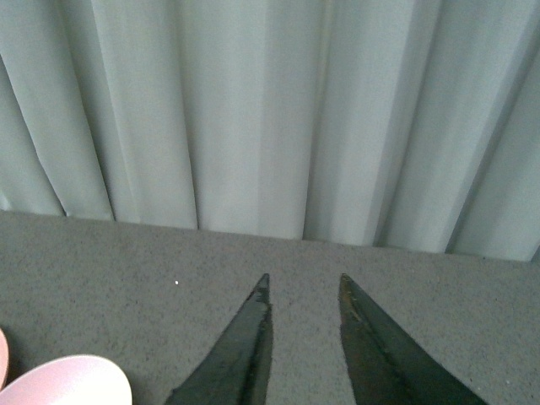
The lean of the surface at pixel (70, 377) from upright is 24°.
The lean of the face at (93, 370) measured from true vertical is 31°.
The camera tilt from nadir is 58°.
